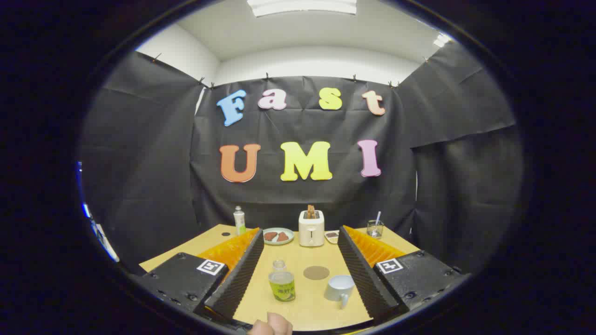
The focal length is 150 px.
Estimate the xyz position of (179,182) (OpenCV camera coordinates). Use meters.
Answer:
(-0.825, 0.090, 0.751)

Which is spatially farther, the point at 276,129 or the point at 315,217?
the point at 276,129

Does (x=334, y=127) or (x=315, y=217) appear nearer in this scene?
(x=315, y=217)

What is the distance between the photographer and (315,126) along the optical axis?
3.382ft

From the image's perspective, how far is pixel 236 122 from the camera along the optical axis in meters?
1.017

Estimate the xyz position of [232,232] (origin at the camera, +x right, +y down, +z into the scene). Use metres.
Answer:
(-0.410, 0.418, 0.743)

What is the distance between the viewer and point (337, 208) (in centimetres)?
94.9

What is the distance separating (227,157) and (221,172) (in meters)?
0.132

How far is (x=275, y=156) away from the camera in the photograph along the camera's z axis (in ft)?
3.249

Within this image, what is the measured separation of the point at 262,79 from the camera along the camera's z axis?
106.8 centimetres

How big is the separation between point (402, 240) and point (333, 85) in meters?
1.379

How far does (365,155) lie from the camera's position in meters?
0.996

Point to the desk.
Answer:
(308, 304)

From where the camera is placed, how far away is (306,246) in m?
0.635

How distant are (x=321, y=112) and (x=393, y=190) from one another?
34.29 inches

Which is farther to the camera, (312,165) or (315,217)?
(312,165)

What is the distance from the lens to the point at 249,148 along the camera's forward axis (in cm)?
98.7

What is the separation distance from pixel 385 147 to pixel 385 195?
419 mm
